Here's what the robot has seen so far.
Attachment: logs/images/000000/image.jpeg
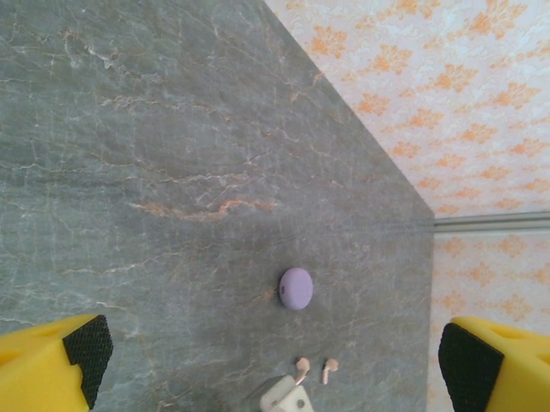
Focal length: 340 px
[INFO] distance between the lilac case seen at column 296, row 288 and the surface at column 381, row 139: 0.380 m.
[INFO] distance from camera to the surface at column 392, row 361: 0.605 m.
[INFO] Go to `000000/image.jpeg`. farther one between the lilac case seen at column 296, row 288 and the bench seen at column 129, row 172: The lilac case.
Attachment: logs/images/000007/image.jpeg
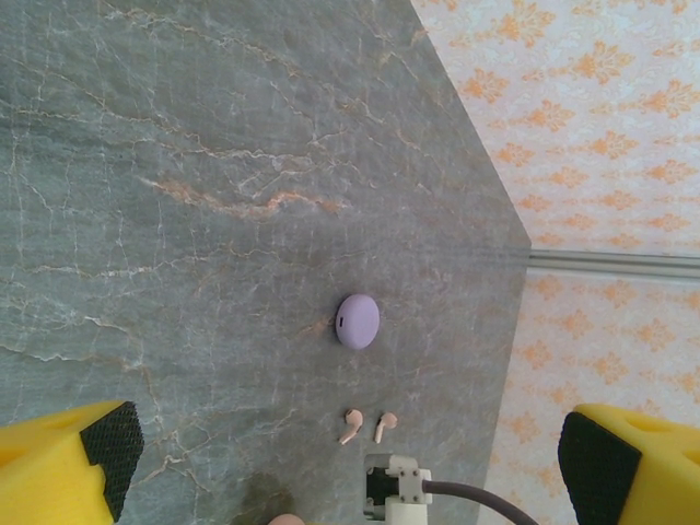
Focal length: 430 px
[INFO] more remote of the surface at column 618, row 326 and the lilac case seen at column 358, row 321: The surface at column 618, row 326.
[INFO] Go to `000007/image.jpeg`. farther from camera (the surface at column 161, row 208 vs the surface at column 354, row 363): The surface at column 354, row 363.
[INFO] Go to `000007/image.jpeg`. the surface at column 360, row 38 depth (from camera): 0.379 m.
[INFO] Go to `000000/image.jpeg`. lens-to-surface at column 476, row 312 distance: 0.777 m.
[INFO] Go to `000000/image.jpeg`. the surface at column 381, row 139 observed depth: 0.640 m.
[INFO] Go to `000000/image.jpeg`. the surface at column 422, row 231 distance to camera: 0.788 m.
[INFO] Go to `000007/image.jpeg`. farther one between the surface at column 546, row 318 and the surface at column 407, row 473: The surface at column 546, row 318.
